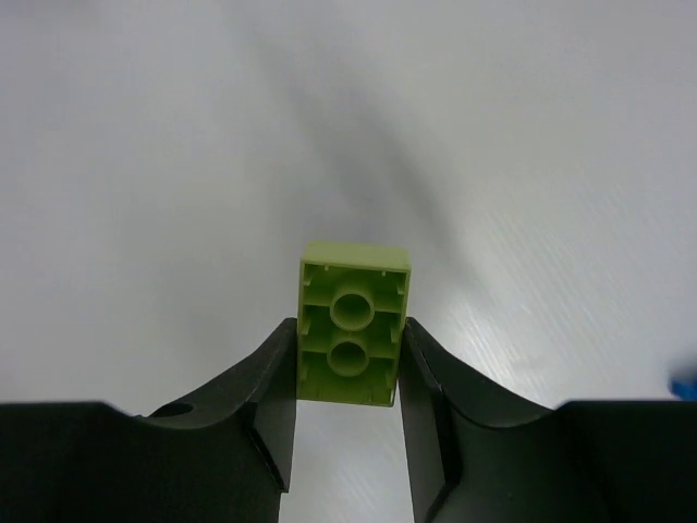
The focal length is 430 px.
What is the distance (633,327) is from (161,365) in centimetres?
30.2

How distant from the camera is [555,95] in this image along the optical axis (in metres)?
0.247

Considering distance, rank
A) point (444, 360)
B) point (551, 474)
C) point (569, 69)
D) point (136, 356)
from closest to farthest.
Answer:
point (551, 474)
point (444, 360)
point (569, 69)
point (136, 356)

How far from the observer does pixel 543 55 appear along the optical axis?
24.6 centimetres

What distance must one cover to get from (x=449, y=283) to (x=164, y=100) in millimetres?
217

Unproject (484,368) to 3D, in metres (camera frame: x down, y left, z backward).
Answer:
(0.063, -0.079, -0.265)

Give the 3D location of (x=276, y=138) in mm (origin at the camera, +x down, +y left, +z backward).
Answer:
(-81, 51, -270)

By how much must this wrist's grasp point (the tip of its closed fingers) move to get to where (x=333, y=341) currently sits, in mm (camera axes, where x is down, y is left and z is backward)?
(0, 4, 24)

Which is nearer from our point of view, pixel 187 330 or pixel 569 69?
pixel 569 69

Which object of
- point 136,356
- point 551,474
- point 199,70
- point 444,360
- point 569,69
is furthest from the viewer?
point 136,356

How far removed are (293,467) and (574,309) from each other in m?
0.207

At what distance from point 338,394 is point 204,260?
0.182m

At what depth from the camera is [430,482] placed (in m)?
0.085

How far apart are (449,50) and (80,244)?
10.76 inches

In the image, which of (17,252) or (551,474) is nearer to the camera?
(551,474)

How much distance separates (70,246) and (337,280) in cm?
25.8

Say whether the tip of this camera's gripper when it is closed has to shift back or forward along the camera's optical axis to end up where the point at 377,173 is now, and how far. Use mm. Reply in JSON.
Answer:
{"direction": "forward", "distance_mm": 115}

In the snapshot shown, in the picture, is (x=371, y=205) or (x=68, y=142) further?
(x=68, y=142)

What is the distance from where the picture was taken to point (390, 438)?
10.86 inches

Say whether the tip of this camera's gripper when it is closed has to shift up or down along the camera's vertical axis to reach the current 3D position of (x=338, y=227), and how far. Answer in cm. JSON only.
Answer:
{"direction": "up", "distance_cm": 4.6}

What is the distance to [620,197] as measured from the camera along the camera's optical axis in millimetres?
247

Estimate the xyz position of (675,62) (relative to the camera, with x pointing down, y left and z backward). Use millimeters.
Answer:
(-114, -179, -238)

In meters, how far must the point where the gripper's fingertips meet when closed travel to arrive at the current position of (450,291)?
0.130

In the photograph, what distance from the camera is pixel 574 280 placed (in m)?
0.254

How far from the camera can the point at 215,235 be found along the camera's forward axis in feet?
0.919

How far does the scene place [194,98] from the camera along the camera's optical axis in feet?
0.900

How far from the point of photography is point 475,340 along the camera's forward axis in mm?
264
